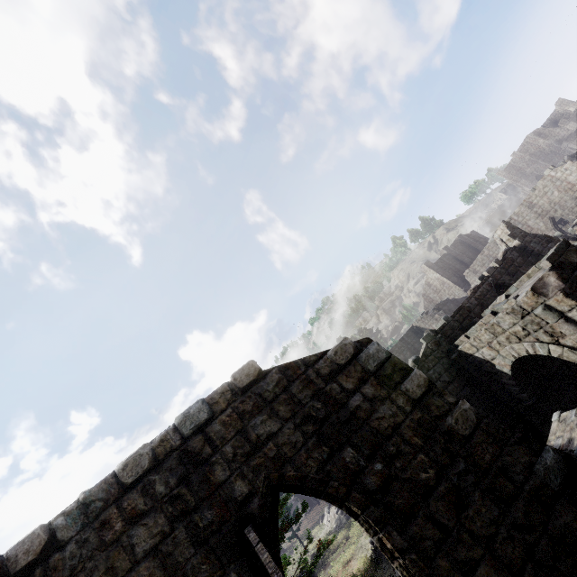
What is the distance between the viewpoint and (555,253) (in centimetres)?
841

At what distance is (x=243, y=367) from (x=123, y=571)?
342cm

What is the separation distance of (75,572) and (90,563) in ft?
0.71

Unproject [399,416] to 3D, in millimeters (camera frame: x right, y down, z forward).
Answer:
(2089, 2394, 5414)

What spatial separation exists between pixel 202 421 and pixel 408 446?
3769 mm

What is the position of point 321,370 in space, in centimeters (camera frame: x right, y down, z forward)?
(67, 169, 591)

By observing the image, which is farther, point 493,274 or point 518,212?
point 518,212

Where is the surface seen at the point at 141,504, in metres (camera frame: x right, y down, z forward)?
(-2.41, 3.55, 4.74)

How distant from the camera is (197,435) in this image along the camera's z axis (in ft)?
17.3

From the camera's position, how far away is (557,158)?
70.6 metres

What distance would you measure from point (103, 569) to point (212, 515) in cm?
167

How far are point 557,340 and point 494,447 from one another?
18.5 feet

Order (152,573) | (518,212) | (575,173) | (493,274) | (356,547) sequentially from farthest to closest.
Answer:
1. (518,212)
2. (575,173)
3. (356,547)
4. (493,274)
5. (152,573)

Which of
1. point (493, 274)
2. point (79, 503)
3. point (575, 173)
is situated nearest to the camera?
point (79, 503)

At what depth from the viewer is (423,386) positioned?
18.6ft

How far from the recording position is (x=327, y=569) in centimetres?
1956

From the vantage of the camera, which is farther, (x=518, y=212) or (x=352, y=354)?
(x=518, y=212)

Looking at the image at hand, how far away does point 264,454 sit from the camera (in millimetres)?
5098

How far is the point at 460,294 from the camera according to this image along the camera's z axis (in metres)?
39.5

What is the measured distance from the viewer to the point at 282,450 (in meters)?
5.13

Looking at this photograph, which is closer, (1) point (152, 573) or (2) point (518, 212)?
(1) point (152, 573)

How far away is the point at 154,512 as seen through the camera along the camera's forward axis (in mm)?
4676

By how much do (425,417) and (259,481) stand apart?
10.5 feet
